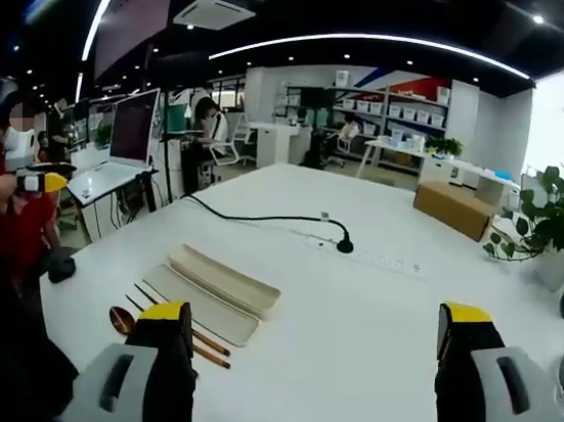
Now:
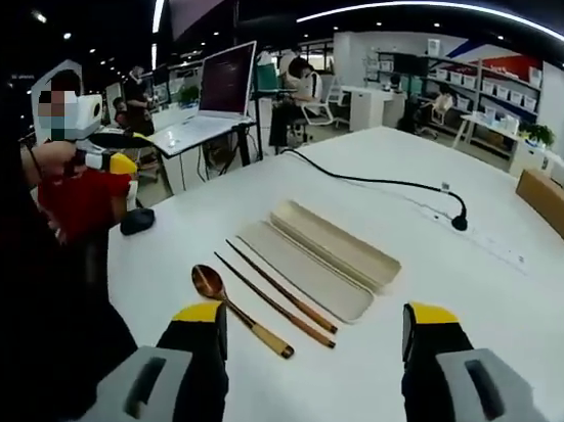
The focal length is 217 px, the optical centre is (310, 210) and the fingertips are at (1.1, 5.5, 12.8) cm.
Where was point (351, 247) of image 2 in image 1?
[237, 282]
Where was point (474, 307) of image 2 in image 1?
[359, 319]
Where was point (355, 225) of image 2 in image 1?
[242, 262]
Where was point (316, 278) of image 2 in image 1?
[209, 311]
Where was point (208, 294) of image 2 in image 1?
[124, 331]
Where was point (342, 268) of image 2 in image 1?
[230, 300]
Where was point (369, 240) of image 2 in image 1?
[251, 274]
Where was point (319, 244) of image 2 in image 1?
[209, 282]
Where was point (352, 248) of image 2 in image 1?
[238, 283]
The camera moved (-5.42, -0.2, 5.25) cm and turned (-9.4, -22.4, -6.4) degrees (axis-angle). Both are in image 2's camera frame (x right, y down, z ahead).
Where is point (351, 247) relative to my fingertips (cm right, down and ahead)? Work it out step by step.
In image 1: (237, 282)
Lens distortion: too large to triangulate
Depth ~ 31.5 cm
Right of the camera ~ 6.1 cm
Down from the camera ~ 5.6 cm
From the fingertips = (right, down, depth) - fingertips = (6.1, 5.6, 31.5) - (1.1, 5.5, 12.8) = (5.0, 0.1, 18.7) cm
If I closed now, would that point be between the fingertips? no
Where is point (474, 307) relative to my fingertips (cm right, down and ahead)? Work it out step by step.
In image 1: (359, 319)
Lens distortion: too large to triangulate
Depth ~ 22.1 cm
Right of the camera ~ 23.5 cm
Down from the camera ~ 14.0 cm
From the fingertips = (right, down, depth) - fingertips = (23.5, 14.0, 22.1) - (1.1, 5.5, 12.8) = (22.4, 8.5, 9.3) cm
If I closed now, would that point be between the fingertips? no
